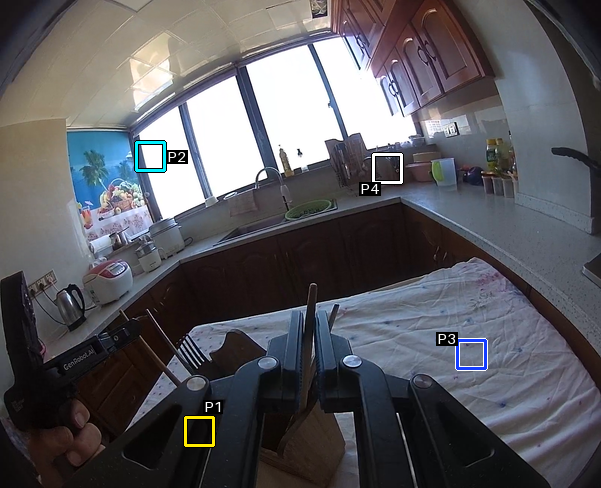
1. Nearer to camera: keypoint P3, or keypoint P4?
keypoint P3
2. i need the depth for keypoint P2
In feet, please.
6.1 feet
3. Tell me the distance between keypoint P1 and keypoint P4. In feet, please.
5.4 feet
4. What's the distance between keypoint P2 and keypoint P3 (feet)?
9.0 feet
